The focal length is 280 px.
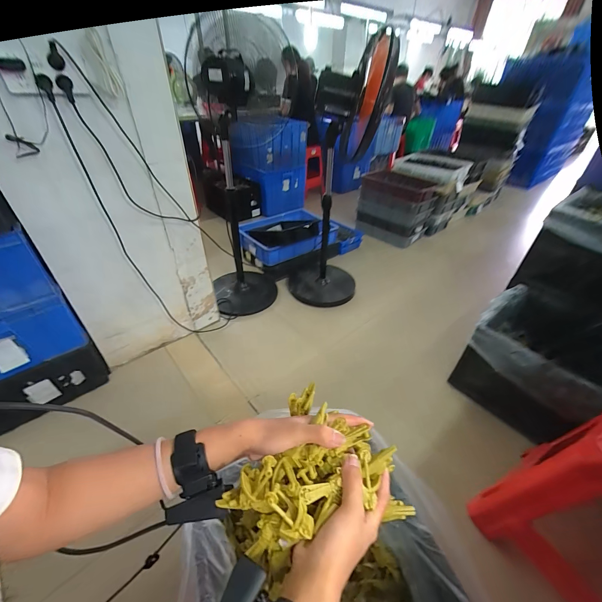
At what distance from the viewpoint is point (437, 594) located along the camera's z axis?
0.539m

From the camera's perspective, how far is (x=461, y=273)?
1.934m

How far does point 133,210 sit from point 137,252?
0.530ft

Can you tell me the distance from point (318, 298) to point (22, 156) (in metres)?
1.293

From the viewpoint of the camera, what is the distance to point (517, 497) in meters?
0.731

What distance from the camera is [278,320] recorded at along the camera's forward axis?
153.1 centimetres

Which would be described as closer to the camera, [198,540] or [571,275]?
[198,540]

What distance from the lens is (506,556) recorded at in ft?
2.645

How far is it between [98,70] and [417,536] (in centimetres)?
137.7

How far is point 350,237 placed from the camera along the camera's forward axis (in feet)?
6.842

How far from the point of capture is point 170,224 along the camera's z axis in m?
1.087

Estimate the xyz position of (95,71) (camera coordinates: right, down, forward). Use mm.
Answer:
(-574, -641, 792)

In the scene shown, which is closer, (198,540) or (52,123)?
(198,540)

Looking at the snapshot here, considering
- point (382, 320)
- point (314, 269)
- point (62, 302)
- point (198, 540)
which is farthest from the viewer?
point (314, 269)

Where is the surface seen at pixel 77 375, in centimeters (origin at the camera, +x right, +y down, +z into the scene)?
(-86.6, 29.0, 109.9)

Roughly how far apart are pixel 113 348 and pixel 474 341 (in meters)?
1.462

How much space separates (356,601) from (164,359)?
1108 mm

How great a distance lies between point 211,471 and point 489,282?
6.563ft

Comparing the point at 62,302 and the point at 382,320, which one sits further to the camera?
the point at 382,320

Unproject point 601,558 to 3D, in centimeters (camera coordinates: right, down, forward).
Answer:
(73.3, 62.9, 69.3)

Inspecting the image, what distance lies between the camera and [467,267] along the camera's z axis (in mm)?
1970

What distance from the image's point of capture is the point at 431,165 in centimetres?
233.3

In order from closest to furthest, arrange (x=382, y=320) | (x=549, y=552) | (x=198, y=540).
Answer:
(x=198, y=540)
(x=549, y=552)
(x=382, y=320)
